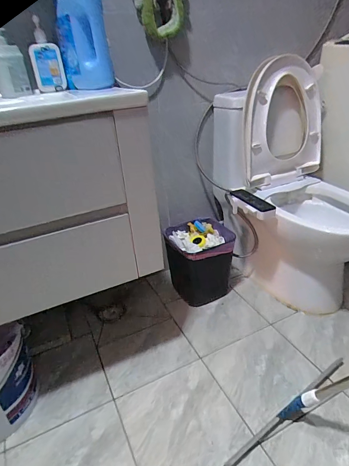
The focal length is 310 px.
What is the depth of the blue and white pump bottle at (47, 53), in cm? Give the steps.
Opposite edges: (34, 14), (54, 92)
Real size ≈ 23.1 cm
Apparent size = √((54 − 34)² + (92 − 14)²) = 81 px
Distance from the camera = focal length × real size ÷ apparent size = 310 × 23.1 ÷ 81 = 88.4 cm
